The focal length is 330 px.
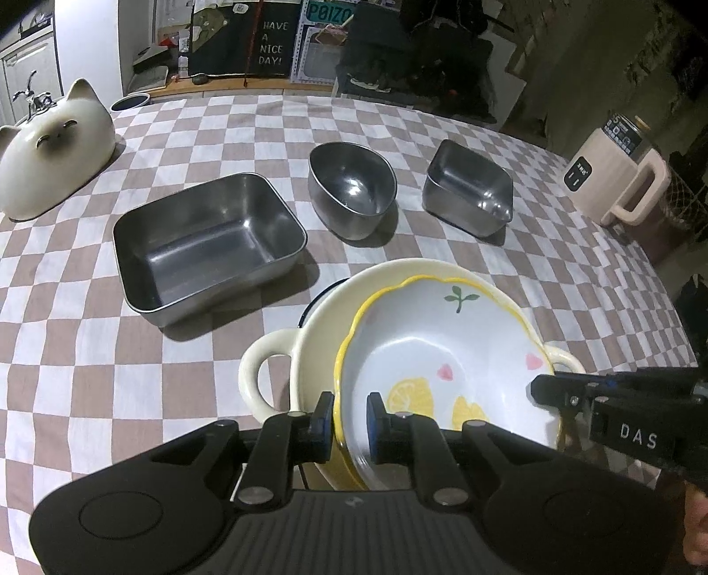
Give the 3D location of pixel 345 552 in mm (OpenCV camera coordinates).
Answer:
(-1, 38, 45)

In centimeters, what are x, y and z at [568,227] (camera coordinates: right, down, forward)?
(35.9, -15.7, 44.9)

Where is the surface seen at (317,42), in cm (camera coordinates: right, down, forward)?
(-19.1, -149.3, 128.7)

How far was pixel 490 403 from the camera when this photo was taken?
0.677 feet

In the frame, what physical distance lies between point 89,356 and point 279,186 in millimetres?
247

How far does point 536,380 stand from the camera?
0.622 ft

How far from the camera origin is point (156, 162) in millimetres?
308

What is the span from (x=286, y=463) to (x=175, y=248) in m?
0.25

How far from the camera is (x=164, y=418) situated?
0.19 m

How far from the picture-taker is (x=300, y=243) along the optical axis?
23.9cm

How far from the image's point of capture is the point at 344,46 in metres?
1.29

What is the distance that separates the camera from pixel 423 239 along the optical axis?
1.104 ft

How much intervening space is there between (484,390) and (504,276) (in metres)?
0.18

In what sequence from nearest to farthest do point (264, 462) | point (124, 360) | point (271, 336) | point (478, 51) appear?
1. point (264, 462)
2. point (271, 336)
3. point (124, 360)
4. point (478, 51)

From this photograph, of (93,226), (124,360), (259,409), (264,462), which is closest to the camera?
(264,462)

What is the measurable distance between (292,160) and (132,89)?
6.223ft

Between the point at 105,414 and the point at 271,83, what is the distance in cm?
195.9

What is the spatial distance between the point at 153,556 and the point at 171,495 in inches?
0.71

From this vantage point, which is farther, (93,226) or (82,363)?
(93,226)

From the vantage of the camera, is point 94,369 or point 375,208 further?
point 375,208

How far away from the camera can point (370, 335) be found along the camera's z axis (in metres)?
0.19

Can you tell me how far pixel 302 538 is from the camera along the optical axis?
0.05m
